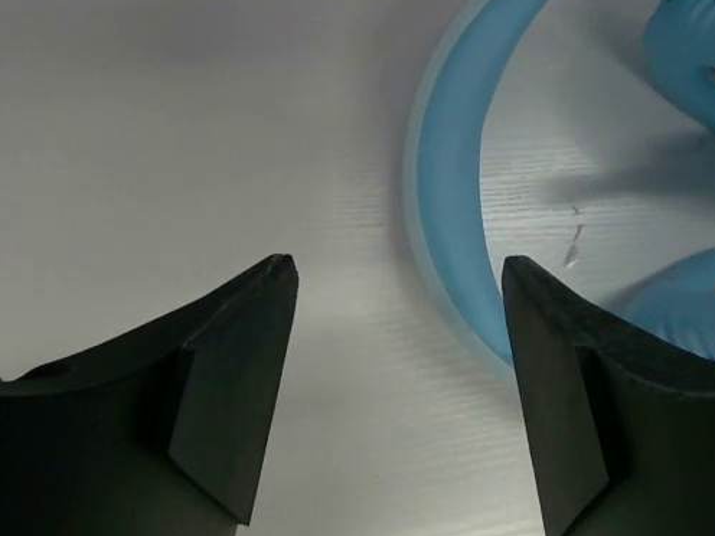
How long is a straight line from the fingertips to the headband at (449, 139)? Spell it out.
Six centimetres
